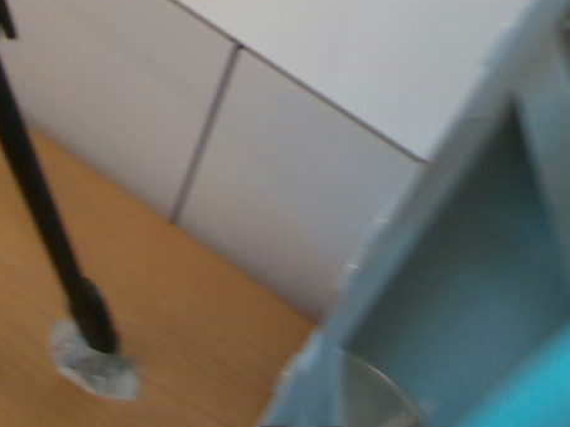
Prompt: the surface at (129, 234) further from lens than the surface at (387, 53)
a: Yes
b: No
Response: a

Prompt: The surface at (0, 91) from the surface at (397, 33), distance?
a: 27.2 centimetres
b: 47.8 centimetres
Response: a

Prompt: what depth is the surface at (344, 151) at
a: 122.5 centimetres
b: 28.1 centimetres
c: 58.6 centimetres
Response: c

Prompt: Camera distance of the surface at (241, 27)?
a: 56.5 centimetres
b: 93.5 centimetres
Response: a

